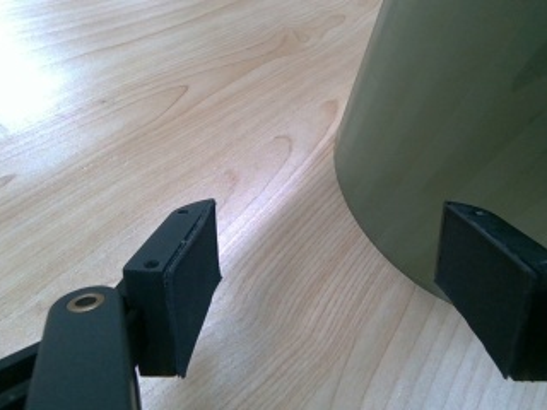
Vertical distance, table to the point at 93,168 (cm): 0.0
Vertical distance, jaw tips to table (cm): 5.7
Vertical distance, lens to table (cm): 15.1
